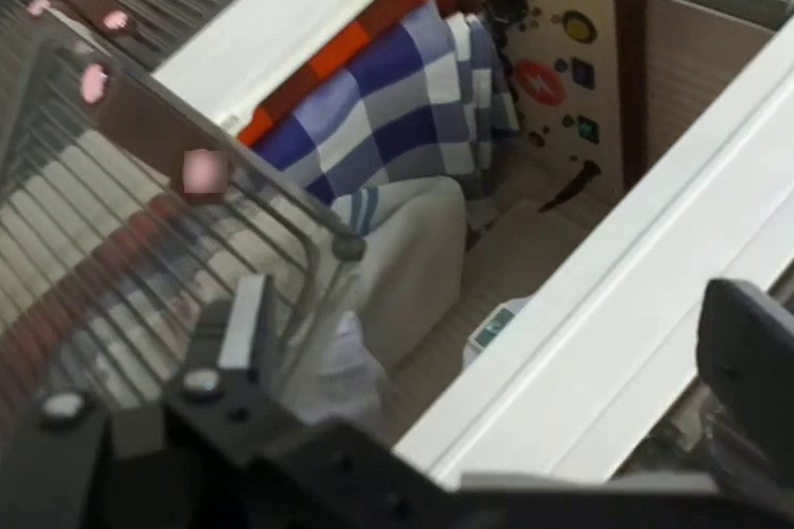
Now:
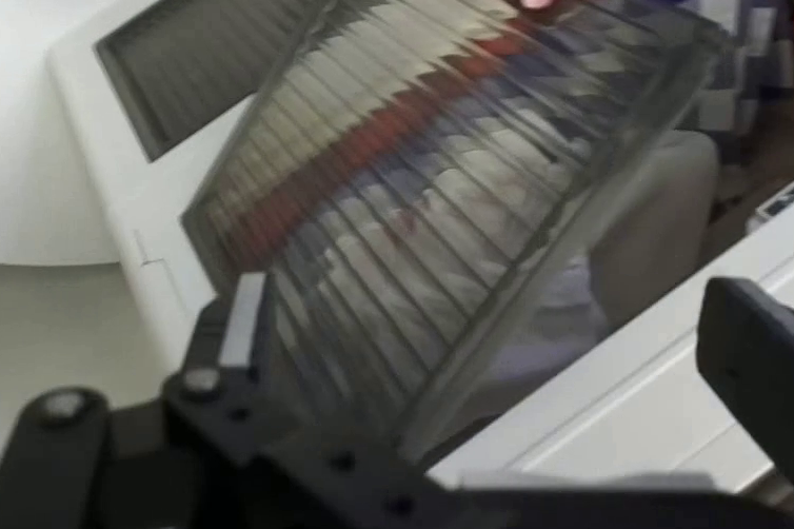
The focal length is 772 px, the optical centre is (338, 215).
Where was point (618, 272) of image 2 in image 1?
[390, 321]
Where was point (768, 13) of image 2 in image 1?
[485, 72]
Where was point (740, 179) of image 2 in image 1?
[488, 209]
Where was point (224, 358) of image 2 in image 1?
on the gripper
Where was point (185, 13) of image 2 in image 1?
out of view
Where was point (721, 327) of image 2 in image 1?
on the gripper
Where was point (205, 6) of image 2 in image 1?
out of view
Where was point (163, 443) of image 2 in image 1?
on the gripper
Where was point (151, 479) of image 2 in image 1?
on the gripper
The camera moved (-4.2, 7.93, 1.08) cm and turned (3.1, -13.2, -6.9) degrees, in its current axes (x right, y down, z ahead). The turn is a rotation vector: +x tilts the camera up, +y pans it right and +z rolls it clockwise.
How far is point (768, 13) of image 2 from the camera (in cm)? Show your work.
Match in image 1: (485, 72)
Lens distortion: small
With the camera's turn undone = (485, 72) rotated by (-3.1, 13.2, 6.9) degrees = (694, 137)
Disparity in y = 137 - 13 = 124 px
Pixels from centre = 137 - 215 = -78 px
Depth = (focal length * move down - pixels from centre * move ahead) / disparity = (772 * 7.93 - (-78) * 1.08) / 124 = (6121.96 - (-84.24)) / 124 = 6206.2 / 124 = 50.0 cm
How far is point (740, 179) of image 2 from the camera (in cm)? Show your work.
Match in image 1: (488, 209)
Lens distortion: small
With the camera's turn undone = (488, 209) rotated by (-3.1, 13.2, 6.9) degrees = (682, 283)
Disparity in y = 283 - 179 = 104 px
Pixels from centre = 283 - 215 = 68 px
Depth = (focal length * move down - pixels from centre * move ahead) / disparity = (772 * 7.93 - 68 * 1.08) / 104 = (6121.96 - 73.44) / 104 = 6048.52 / 104 = 58.2 cm
